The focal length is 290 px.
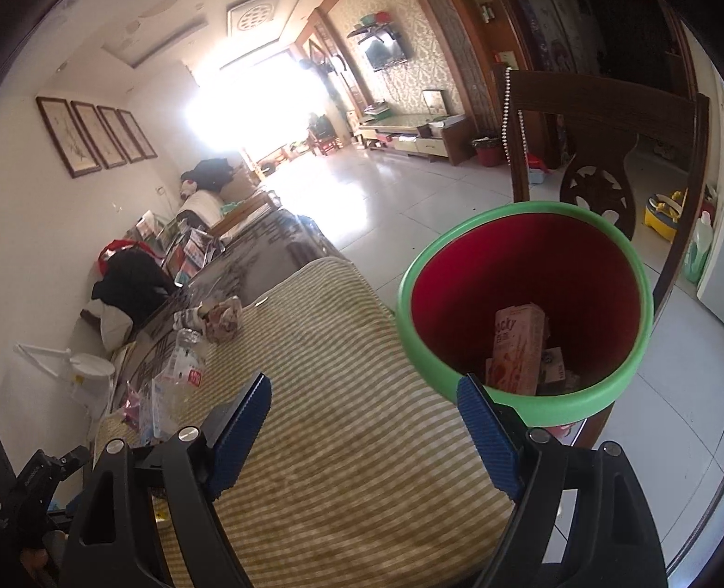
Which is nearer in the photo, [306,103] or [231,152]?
[231,152]

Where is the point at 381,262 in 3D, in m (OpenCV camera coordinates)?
(0.118, -0.189, 1.714)

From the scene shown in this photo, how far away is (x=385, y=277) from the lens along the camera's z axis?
5.264 feet

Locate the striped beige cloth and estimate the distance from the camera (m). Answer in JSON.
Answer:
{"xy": [345, 409], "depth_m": 0.257}

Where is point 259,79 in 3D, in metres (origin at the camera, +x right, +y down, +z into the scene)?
(-1.757, -3.697, 3.607)

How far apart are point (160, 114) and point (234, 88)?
72.89 inches

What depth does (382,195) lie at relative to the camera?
7.902 feet

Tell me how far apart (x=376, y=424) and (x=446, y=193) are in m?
2.063

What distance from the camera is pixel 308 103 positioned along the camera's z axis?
4.184m

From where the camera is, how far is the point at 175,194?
2421 mm

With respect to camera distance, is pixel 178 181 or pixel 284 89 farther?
pixel 284 89

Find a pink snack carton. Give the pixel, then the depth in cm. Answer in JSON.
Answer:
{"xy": [518, 353], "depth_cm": 28.5}

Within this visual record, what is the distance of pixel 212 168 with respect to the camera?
115.79 inches

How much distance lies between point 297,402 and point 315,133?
5.073m

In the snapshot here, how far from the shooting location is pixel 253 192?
3086 millimetres

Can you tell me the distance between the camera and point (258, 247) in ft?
2.191

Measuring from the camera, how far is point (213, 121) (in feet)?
9.353

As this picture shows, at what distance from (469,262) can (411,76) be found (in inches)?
121.48

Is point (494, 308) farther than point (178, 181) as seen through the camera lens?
No
